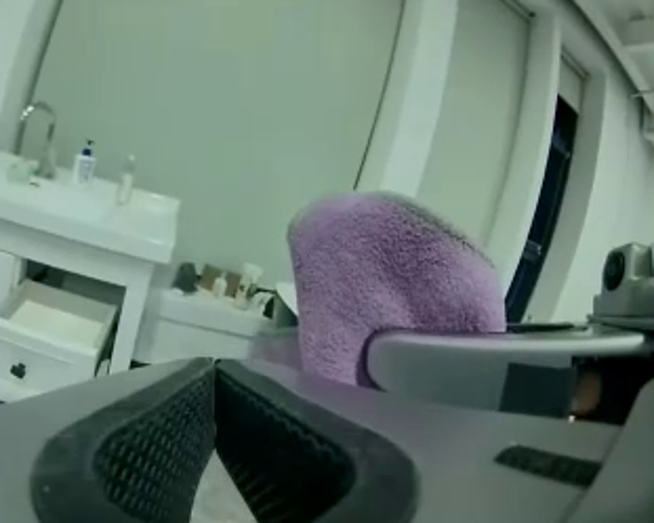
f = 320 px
Find the distance between the tap at (x=47, y=156) and the camera.
a) 0.33 m b) 3.29 m c) 0.71 m d) 1.53 m
=> c
Which of the point at (x=202, y=269) and the point at (x=85, y=118) is at the greater distance from the camera?
a) the point at (x=85, y=118) b) the point at (x=202, y=269)
=> b
Quick check: how far is the point at (x=493, y=106) from the tap at (x=47, y=156)?
a) 2.26 m b) 4.52 m c) 18.05 m d) 9.03 m
=> a
Please identify which of the point at (x=244, y=320) and the point at (x=493, y=106) is nearest the camera.
a) the point at (x=244, y=320) b) the point at (x=493, y=106)
=> a
Which of the two, the point at (x=249, y=127) or the point at (x=394, y=66), is further from the camera?
a) the point at (x=249, y=127) b) the point at (x=394, y=66)
=> b
